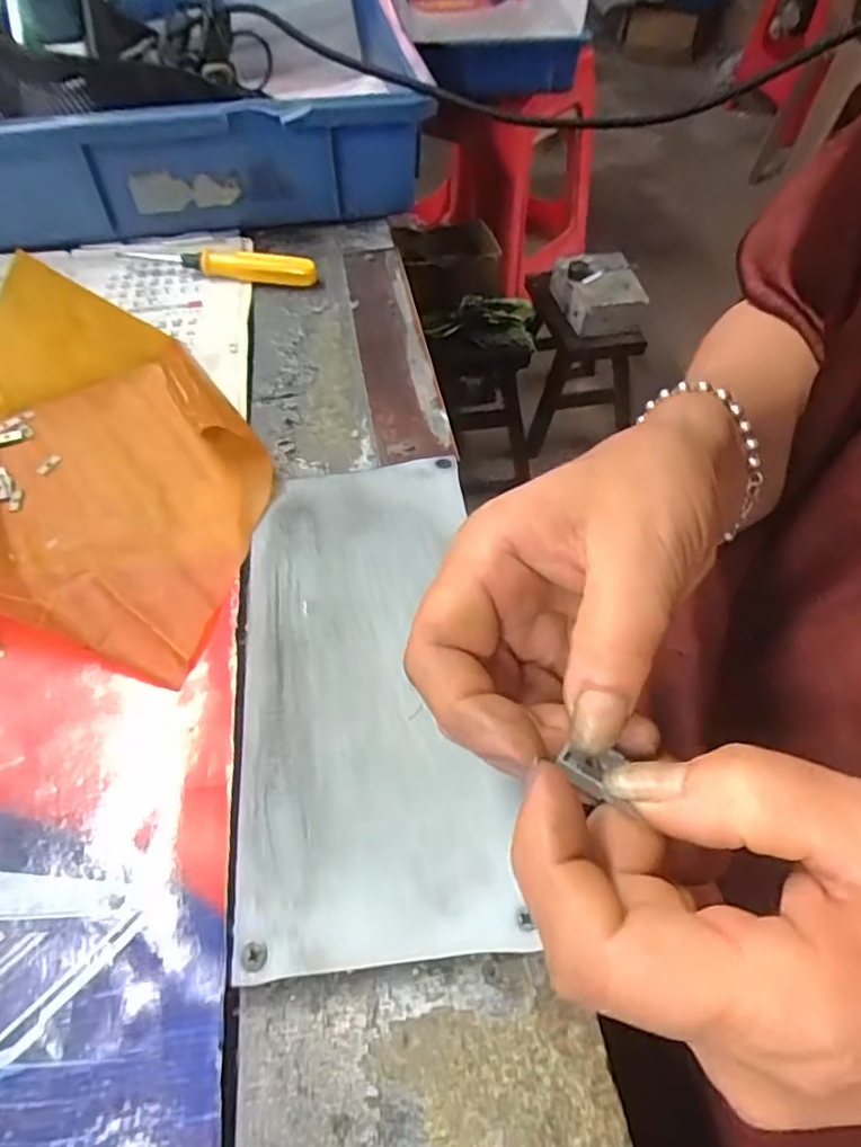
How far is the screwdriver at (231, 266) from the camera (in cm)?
42.3
